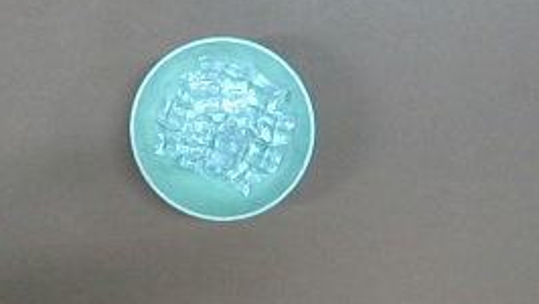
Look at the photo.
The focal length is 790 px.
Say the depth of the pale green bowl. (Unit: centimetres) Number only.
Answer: 59.8
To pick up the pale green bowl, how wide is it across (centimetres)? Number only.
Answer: 13.4
